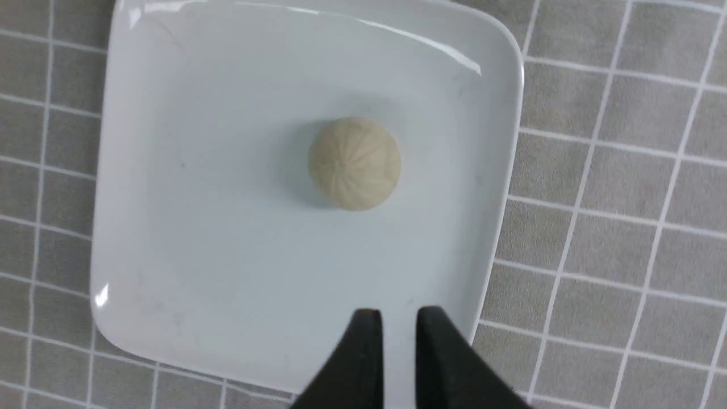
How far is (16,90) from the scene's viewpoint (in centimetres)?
34.3

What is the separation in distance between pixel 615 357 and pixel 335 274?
0.18 meters

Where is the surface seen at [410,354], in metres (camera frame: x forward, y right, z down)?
(0.324, 0.023, 0.089)

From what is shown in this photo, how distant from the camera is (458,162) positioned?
0.30 meters

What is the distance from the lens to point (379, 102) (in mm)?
304

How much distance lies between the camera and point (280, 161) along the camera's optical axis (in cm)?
32.0

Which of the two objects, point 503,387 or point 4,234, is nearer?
point 503,387

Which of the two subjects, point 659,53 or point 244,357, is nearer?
point 659,53

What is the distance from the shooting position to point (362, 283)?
12.69 inches

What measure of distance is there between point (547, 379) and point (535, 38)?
202 mm

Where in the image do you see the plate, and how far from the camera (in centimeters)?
(398, 318), 32.2 centimeters

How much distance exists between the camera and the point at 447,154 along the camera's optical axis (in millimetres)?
302

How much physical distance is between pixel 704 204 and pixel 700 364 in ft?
0.31

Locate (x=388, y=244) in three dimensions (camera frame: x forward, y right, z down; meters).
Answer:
(0.316, 0.008, 0.019)

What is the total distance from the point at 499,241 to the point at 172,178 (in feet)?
0.69

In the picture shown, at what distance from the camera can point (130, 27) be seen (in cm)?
31.0

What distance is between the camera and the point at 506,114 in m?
0.28

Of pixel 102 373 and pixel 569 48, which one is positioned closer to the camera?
pixel 569 48
